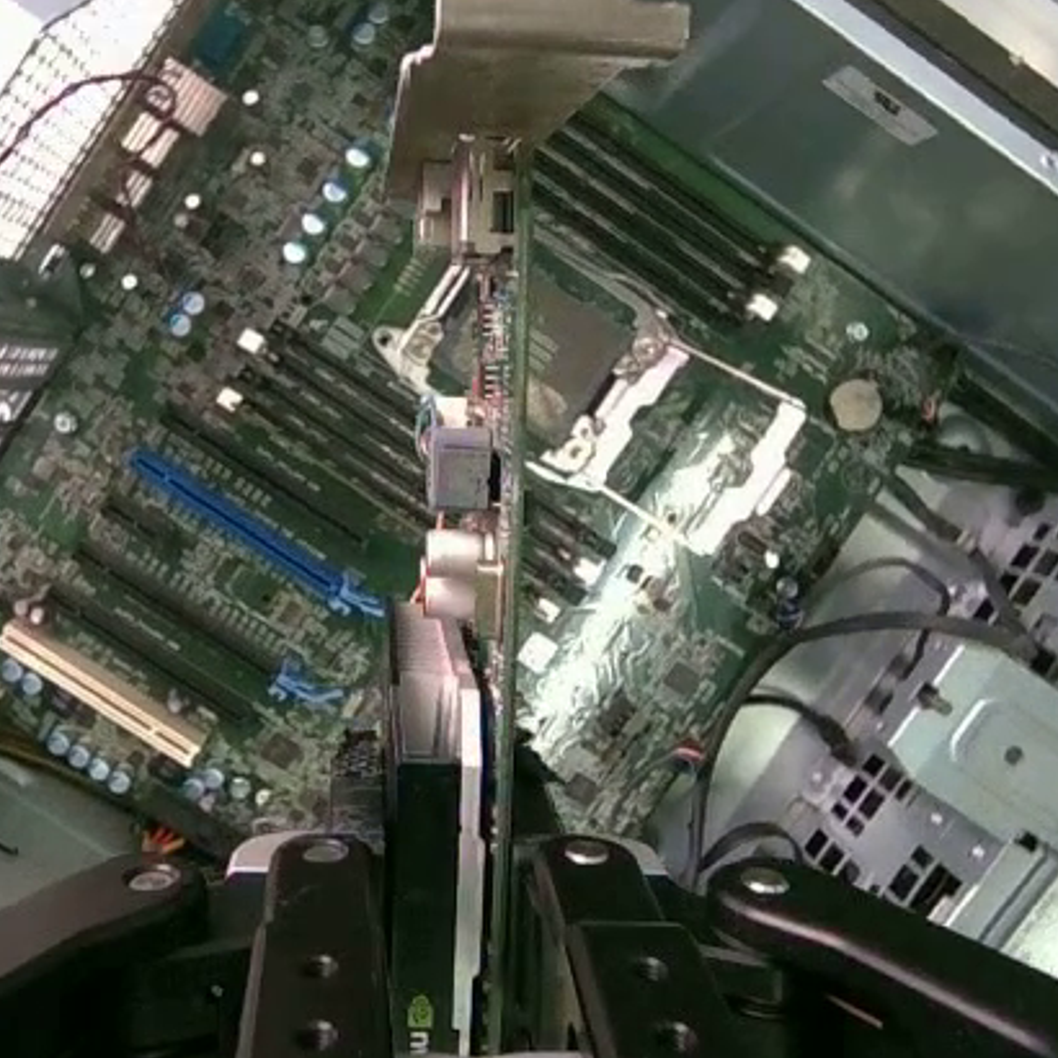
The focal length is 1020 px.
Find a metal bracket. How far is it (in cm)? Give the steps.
Pixel: (540, 24)
Opposite edges: (437, 26), (678, 52)
Size in pixels = √((678 - 437)² + (52 - 26)²) = 242 px
Real size ≈ 2.3 cm
Distance from the camera = focal length × real size / size in pixels = 1020 × 2.3 / 242 = 9.7 cm
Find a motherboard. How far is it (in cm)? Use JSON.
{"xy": [179, 561], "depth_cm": 38.6}
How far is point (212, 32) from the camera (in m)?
0.360
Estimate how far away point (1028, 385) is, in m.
0.375
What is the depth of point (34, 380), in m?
0.363
